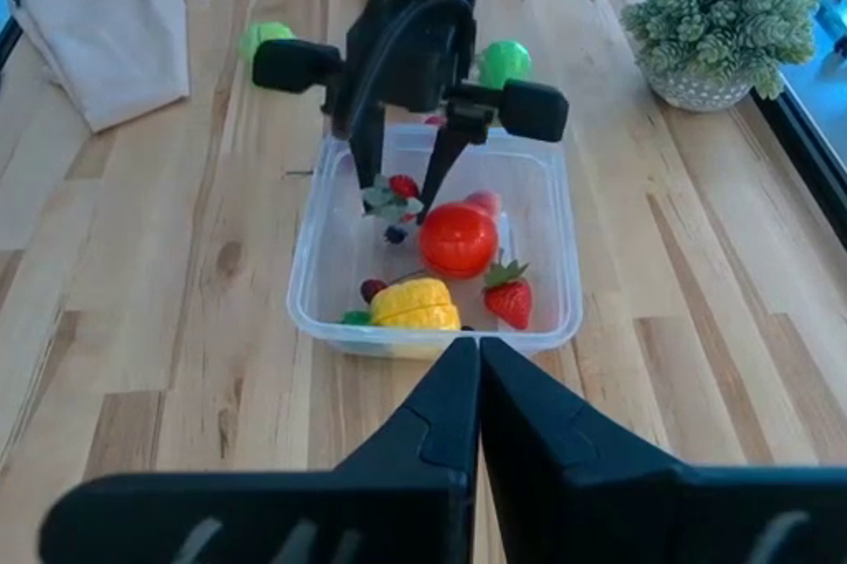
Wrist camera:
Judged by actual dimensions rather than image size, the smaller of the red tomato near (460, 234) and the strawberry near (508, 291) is the strawberry.
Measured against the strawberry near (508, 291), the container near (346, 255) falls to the left in the image.
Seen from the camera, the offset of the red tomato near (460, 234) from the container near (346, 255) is 8.3 cm to the right, 1.4 cm up and 3.5 cm back.
